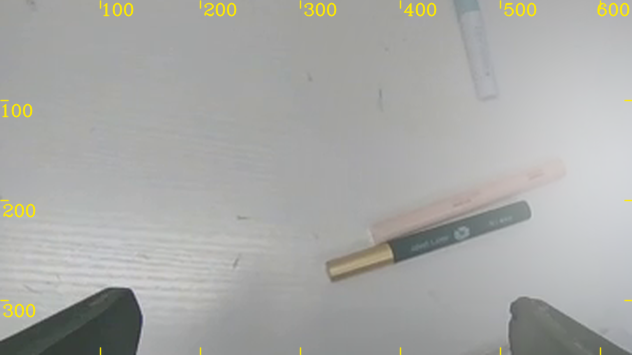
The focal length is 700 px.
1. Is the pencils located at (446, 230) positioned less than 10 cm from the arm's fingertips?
No.
